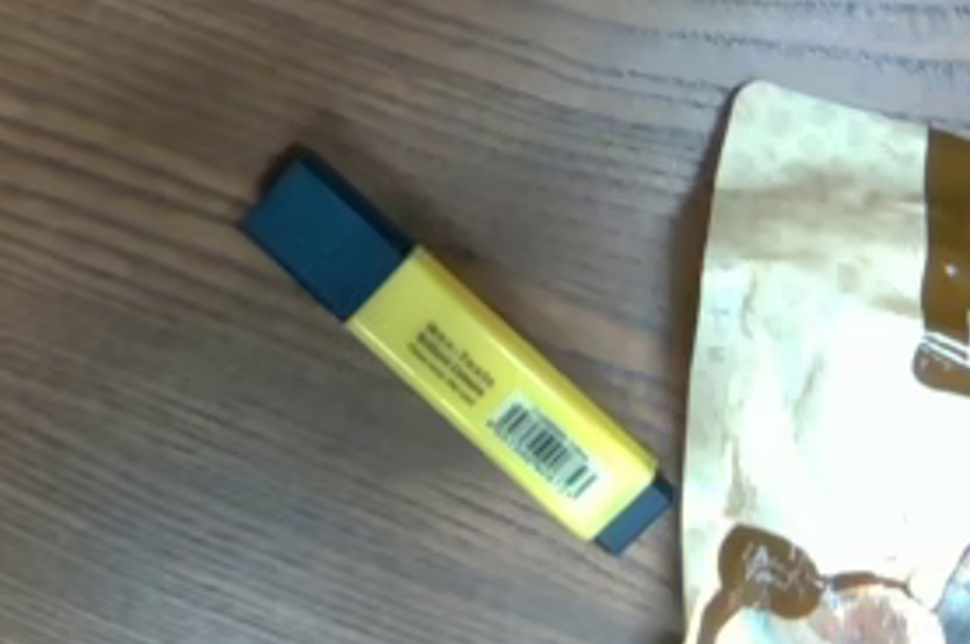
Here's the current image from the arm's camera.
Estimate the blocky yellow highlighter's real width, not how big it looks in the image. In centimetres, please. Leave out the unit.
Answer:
2.4
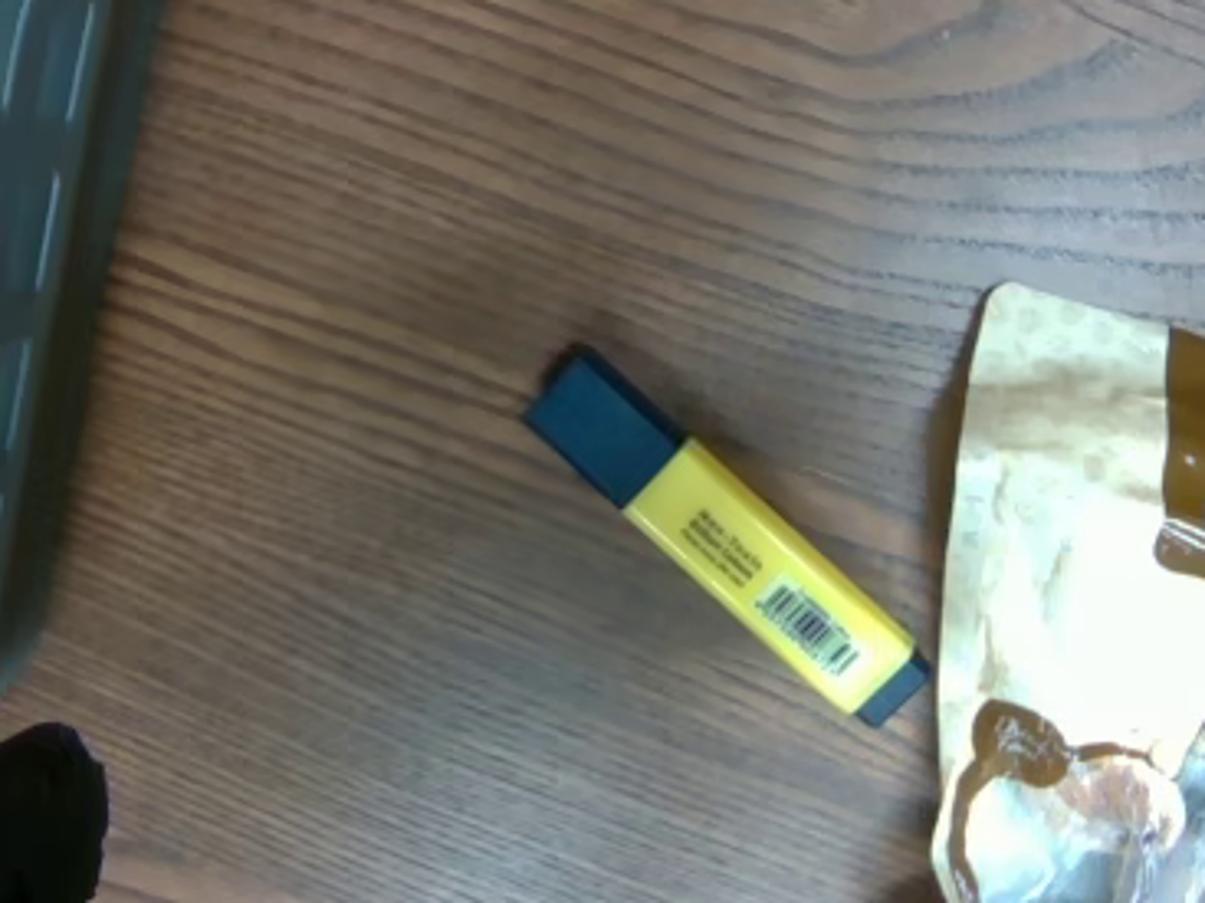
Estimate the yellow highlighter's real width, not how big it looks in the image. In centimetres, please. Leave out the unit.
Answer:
2.4
